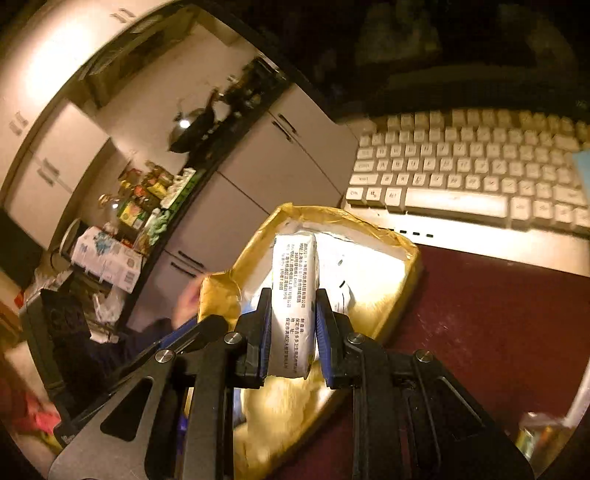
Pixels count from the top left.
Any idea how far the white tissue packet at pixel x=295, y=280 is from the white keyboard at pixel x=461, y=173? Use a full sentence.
The straight-line distance between the white tissue packet at pixel x=295, y=280 and the white keyboard at pixel x=461, y=173 is 7.3 in.
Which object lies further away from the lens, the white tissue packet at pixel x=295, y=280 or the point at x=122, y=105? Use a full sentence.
In terms of distance to the camera, between the white tissue packet at pixel x=295, y=280 and the point at x=122, y=105 the larger belongs to the point at x=122, y=105.
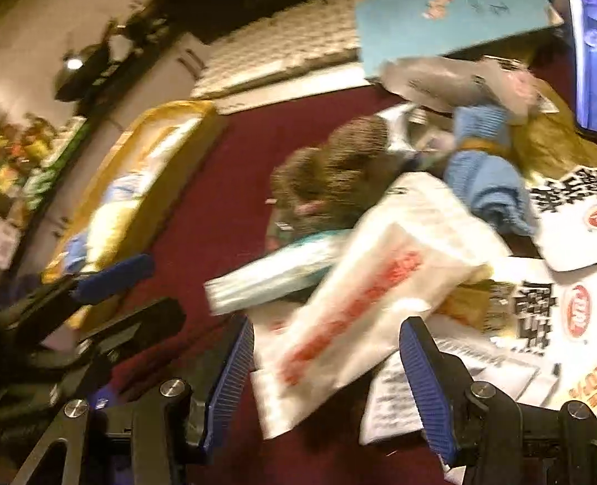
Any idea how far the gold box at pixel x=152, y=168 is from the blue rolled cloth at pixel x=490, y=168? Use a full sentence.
The straight-line distance between the gold box at pixel x=152, y=168 and the blue rolled cloth at pixel x=490, y=168 is 12.5 in.
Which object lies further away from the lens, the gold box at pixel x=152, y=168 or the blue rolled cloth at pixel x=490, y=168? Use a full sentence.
In terms of distance to the camera, between the gold box at pixel x=152, y=168 and the blue rolled cloth at pixel x=490, y=168 the larger belongs to the gold box.
